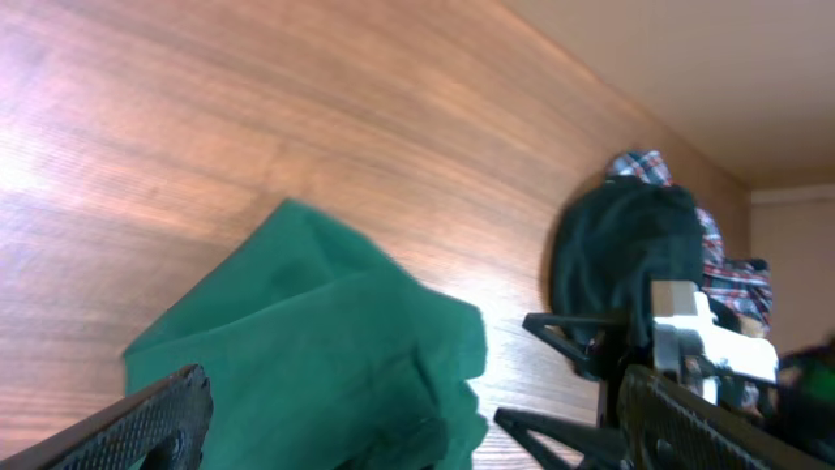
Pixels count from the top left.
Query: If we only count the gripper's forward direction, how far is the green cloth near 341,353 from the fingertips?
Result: Approx. 21 cm.
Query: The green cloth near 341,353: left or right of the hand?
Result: Confirmed: left.
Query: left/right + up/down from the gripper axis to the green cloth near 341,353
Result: The gripper should go 7 cm left and 18 cm down.
